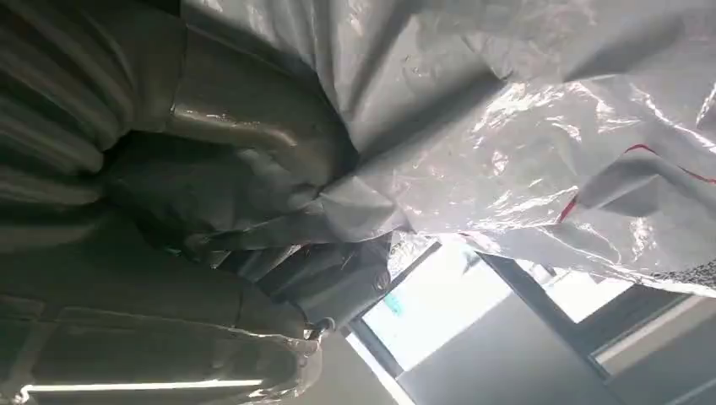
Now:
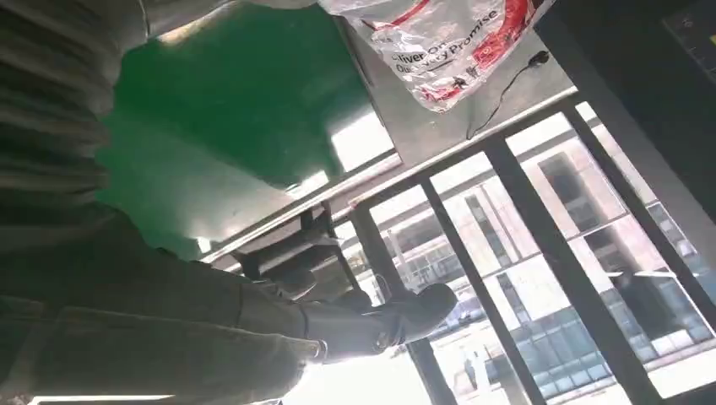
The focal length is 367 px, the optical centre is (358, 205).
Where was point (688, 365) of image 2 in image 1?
out of view
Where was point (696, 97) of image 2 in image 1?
out of view
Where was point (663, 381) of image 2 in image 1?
out of view
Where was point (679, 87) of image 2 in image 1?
out of view
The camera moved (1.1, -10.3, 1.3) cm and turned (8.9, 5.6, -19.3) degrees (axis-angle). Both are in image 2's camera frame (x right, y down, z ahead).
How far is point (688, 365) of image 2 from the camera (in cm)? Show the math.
In image 1: out of view, so can't triangulate
Depth by eye ≈ 238.9 cm
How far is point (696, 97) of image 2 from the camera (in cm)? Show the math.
In image 1: out of view, so can't triangulate
Depth by eye ≈ 25.1 cm
